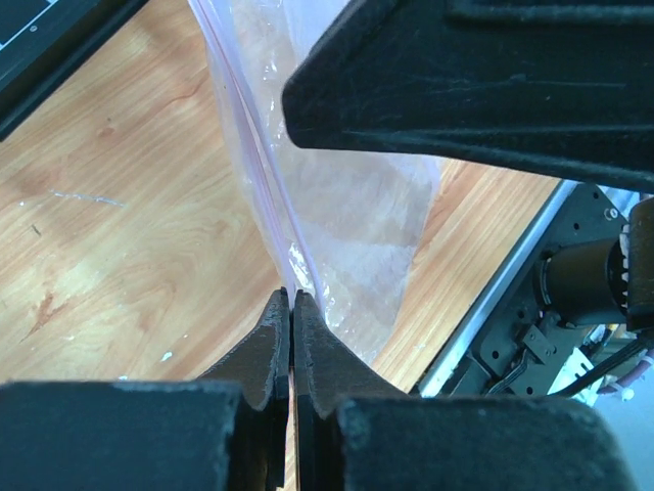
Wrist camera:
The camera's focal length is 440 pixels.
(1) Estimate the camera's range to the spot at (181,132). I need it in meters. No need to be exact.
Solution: 0.28
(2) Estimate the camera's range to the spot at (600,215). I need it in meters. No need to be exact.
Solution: 0.40
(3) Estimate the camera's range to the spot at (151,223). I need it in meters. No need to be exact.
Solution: 0.26
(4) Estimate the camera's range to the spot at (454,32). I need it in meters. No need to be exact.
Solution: 0.07
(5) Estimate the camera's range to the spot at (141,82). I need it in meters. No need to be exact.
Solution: 0.28
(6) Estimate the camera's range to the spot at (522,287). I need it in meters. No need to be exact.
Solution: 0.35
